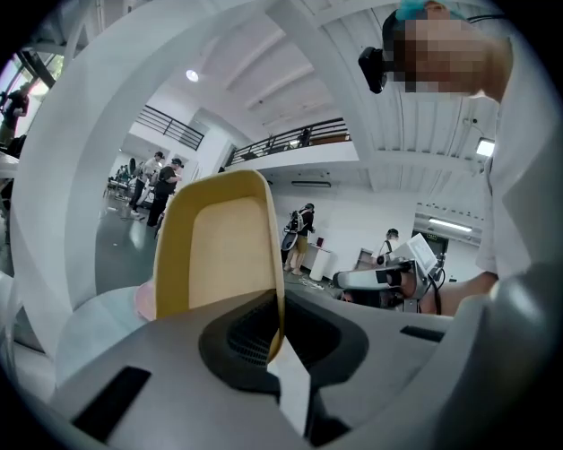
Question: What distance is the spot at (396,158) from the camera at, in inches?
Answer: 66.1 inches.

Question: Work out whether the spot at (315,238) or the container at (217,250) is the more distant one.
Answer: The spot at (315,238).

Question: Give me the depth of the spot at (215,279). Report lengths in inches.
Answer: 5.3 inches.

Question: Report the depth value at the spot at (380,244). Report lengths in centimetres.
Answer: 258.1 centimetres.

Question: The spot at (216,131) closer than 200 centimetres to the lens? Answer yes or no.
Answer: No.

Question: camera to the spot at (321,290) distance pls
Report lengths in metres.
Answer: 2.392 metres.

